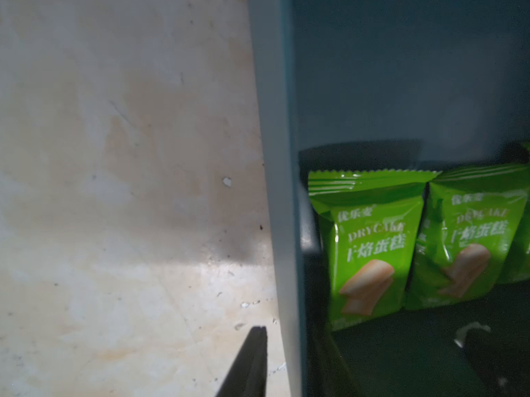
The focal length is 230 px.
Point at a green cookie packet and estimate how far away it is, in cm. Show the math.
Location: (478, 197)
Edge pixels: (452, 303), (484, 167)
Size in the image = √((484 − 452)² + (303 − 167)²) = 140 px
Actual size ≈ 6.2 cm
Depth = focal length × actual size / size in the image = 230 × 6.2 / 140 = 10.2 cm
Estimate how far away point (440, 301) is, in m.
0.11
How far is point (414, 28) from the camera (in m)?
0.09
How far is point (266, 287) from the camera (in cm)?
12.5
